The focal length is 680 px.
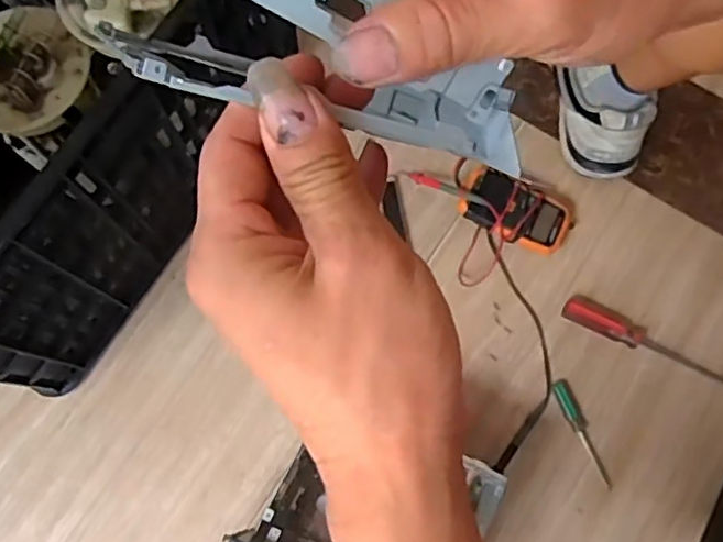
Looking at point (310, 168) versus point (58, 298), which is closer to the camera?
point (310, 168)

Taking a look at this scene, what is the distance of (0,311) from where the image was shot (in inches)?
20.95

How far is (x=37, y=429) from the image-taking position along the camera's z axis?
688mm

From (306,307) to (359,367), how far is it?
22 mm

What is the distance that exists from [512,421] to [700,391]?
0.642 feet

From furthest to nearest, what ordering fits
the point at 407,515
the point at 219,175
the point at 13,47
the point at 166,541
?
the point at 166,541
the point at 13,47
the point at 219,175
the point at 407,515

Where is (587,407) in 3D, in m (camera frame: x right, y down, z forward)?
(0.236, 0.143, 0.713)

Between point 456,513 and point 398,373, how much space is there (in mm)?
47

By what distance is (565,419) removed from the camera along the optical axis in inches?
27.82

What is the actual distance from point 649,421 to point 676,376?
0.183 feet

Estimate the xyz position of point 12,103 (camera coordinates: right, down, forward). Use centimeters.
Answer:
(-28.4, -13.6, 54.5)

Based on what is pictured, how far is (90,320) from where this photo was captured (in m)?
0.676

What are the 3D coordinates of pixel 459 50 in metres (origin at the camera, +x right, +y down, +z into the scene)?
(0.030, -0.068, 0.210)

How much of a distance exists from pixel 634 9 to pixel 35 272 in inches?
18.85

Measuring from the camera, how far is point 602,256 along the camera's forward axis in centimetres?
75.6

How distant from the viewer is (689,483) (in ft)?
2.243

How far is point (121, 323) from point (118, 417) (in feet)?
0.322

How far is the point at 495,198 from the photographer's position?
733 mm

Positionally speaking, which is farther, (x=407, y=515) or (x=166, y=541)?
(x=166, y=541)

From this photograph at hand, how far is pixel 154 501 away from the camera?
684 millimetres

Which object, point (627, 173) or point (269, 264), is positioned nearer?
point (269, 264)

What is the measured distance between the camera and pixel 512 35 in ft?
0.679

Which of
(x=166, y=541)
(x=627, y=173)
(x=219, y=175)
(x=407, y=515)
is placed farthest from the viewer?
(x=627, y=173)
